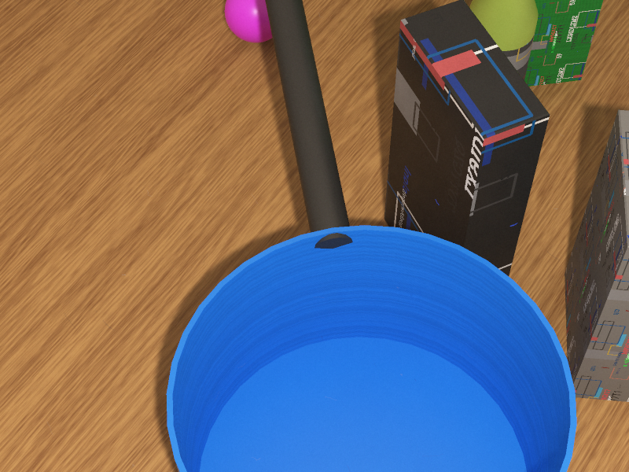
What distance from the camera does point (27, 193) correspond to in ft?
2.556

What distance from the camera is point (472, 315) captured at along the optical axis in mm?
650

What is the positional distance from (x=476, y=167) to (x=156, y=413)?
244 mm

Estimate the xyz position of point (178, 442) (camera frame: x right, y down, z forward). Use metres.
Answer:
(-0.067, 0.101, 0.565)

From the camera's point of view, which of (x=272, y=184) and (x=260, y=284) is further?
(x=272, y=184)

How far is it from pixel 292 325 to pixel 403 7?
0.309 m

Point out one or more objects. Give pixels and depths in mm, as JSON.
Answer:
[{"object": "box", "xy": [461, 136], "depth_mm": 595}]

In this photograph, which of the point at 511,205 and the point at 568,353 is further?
the point at 568,353

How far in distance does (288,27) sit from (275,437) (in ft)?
0.784

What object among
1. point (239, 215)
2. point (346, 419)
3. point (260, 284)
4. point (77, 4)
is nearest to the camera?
point (260, 284)

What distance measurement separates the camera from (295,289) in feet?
2.143

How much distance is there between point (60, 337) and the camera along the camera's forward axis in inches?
28.20

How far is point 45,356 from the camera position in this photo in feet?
2.325

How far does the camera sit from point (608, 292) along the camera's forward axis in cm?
59.8

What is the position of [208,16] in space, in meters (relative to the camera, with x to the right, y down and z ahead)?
(-0.080, -0.165, 0.873)

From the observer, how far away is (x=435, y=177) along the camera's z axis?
0.650m

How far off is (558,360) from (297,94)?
20.9cm

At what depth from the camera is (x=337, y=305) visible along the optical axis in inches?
26.79
